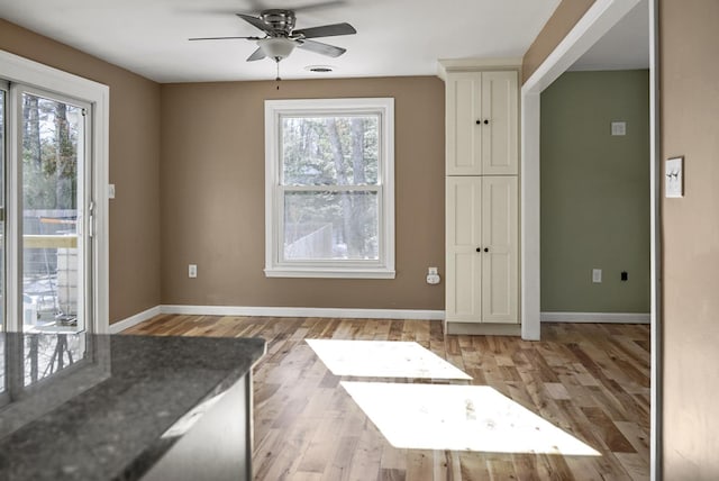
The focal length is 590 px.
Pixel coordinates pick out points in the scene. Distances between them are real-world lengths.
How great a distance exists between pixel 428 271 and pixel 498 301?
2.74ft

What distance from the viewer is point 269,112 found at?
5.88 metres

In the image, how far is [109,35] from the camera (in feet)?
14.1

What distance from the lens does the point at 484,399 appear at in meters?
3.43

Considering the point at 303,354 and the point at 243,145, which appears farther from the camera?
the point at 243,145

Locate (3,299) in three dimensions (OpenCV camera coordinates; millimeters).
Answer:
(-2328, 386, 3895)

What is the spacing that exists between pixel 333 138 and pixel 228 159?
3.52ft

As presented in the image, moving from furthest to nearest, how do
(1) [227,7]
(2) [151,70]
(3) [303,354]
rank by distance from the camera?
(2) [151,70] → (3) [303,354] → (1) [227,7]

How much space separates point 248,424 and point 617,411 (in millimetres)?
2647

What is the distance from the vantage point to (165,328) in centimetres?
539

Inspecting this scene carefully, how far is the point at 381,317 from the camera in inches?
230

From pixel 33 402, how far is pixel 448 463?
2054mm

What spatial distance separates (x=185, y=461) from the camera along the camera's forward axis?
0.91 meters

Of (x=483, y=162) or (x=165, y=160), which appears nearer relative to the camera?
(x=483, y=162)

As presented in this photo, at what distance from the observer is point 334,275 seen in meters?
5.88

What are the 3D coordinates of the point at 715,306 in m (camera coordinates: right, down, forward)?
(1.05, 0.19, 1.75)

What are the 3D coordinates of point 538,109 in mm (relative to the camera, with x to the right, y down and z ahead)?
(1481, -1082, 4918)

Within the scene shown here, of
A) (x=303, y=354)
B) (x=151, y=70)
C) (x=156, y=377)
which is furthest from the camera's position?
(x=151, y=70)

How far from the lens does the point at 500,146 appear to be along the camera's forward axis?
201 inches

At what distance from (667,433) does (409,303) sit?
12.3 ft

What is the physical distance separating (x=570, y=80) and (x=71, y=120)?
14.4 ft

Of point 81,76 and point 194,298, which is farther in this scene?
point 194,298

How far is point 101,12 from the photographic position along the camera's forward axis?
12.5 ft
